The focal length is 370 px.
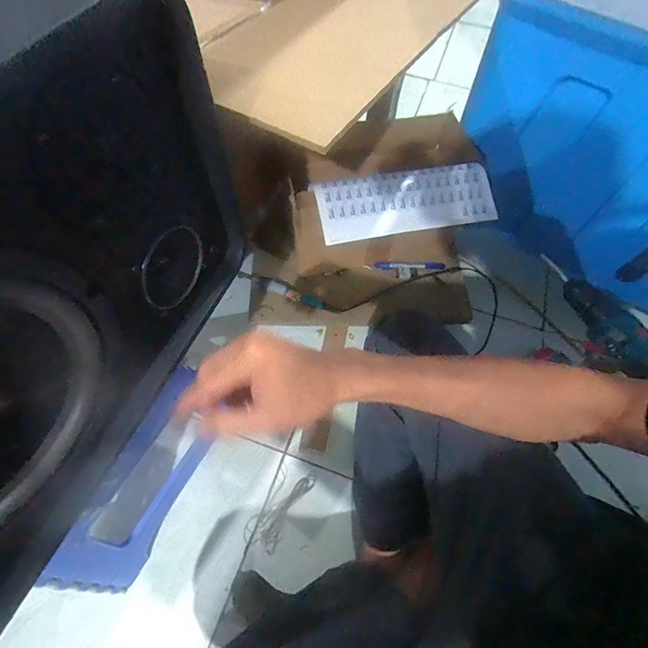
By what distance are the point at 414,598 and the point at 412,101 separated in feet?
4.504

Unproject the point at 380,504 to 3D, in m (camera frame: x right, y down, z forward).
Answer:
(0.077, 0.245, 0.504)

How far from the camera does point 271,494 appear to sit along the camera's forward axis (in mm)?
596

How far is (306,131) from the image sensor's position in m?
0.817

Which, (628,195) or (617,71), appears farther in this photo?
(628,195)

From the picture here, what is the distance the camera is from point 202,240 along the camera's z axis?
351 mm

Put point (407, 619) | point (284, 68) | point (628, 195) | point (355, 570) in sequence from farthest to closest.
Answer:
point (284, 68)
point (628, 195)
point (355, 570)
point (407, 619)

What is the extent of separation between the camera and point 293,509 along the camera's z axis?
58.6cm

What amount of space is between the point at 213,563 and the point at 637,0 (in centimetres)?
89.3

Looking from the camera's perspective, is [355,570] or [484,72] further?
[484,72]

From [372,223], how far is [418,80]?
37.35 inches

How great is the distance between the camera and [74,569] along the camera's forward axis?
0.411 meters

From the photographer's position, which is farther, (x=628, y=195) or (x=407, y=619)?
(x=628, y=195)

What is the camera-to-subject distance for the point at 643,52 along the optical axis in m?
0.411

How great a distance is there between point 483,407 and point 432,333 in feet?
1.227

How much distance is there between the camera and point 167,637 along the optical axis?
1.676ft

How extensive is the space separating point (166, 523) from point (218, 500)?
0.274 ft

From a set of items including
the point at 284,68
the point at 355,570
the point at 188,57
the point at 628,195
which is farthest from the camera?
the point at 284,68

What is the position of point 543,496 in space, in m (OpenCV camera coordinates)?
(0.253, 0.199, 0.427)

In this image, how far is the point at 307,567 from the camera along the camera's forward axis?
0.551m

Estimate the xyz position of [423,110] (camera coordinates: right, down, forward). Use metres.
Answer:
(0.344, -0.739, 1.286)

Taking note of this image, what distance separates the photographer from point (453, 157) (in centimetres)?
67.2

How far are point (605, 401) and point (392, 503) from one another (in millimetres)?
294
